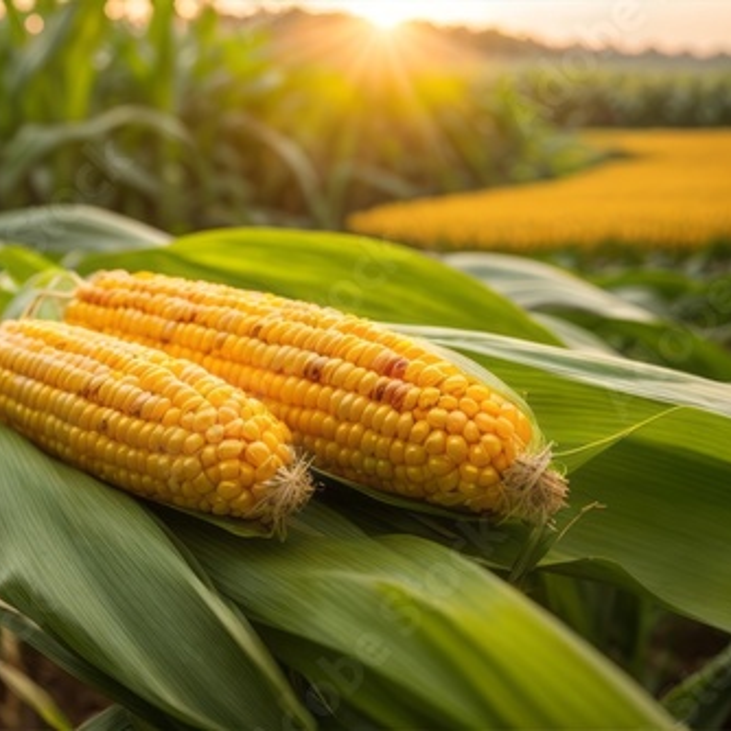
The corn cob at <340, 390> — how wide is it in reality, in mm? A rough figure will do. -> about 49 millimeters
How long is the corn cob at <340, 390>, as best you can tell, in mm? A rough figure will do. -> about 174 millimeters
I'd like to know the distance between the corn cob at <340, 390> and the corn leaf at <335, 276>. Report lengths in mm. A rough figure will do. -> about 163 millimeters
